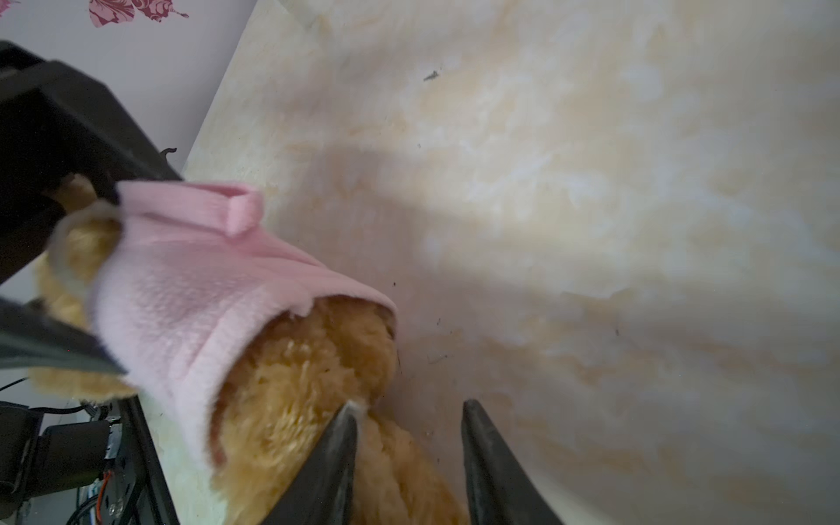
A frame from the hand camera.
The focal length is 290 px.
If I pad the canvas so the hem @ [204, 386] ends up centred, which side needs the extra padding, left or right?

left

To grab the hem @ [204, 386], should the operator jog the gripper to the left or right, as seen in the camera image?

left

